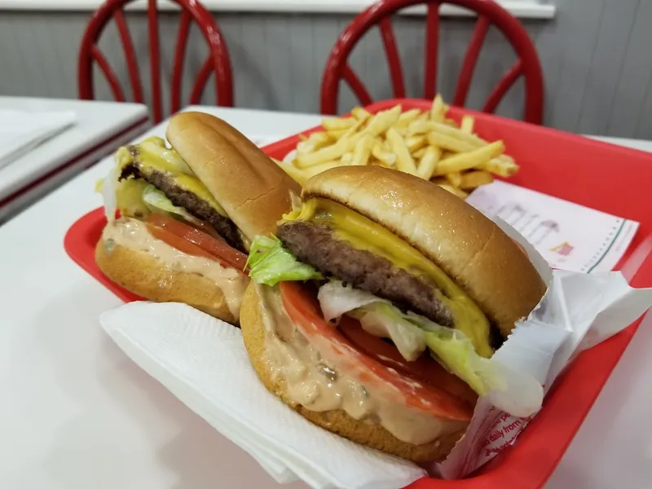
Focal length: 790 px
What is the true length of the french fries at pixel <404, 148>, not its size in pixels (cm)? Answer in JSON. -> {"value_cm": 15.2}
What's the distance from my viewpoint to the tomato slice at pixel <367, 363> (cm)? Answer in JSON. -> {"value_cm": 30.8}
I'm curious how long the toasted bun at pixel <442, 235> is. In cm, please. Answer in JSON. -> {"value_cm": 9.6}
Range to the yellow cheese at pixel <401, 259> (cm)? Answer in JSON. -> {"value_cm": 31.1}
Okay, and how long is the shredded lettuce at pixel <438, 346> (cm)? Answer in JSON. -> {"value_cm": 9.4}
